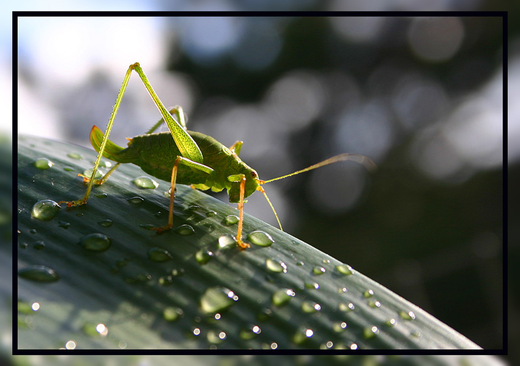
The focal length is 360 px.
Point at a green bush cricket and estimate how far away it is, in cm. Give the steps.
Pixel: (186, 157)
Edge pixels: (90, 138), (372, 167)
Apparent size = sqrt((372 - 90)^2 + (167 - 138)^2) = 283 px
True size: about 3.3 cm
Distance from the camera = focal length * true size / apparent size = 360 * 3.3 / 283 = 4.2 cm
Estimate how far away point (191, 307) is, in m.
0.023
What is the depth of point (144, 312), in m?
0.022
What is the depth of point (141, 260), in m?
0.025
